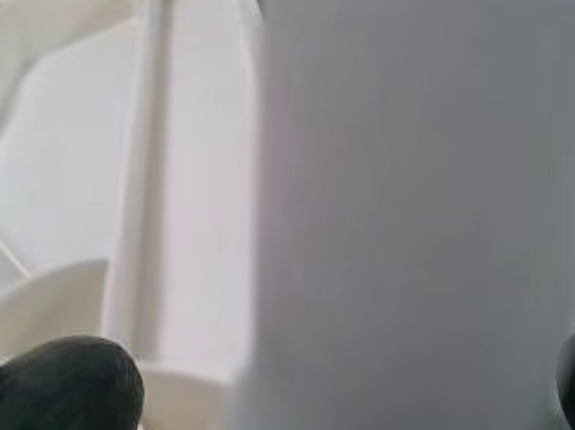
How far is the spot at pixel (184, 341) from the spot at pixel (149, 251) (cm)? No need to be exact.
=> 4
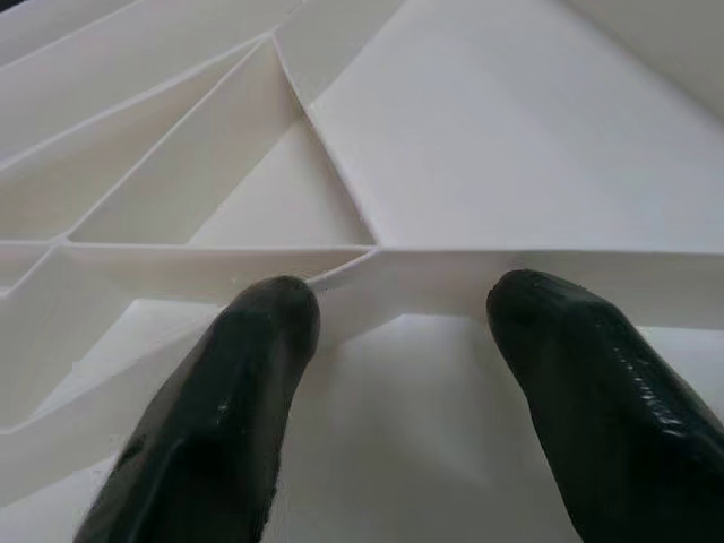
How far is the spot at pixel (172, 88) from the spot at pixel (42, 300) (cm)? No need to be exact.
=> 8
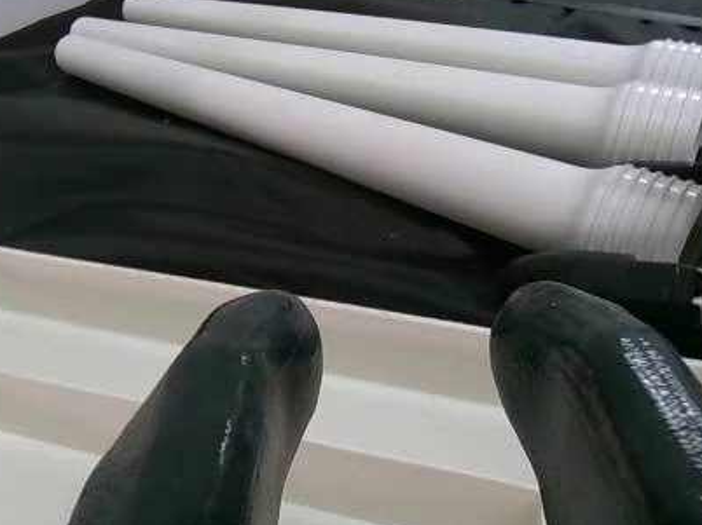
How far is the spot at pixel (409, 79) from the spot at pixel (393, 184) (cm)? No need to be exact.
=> 7
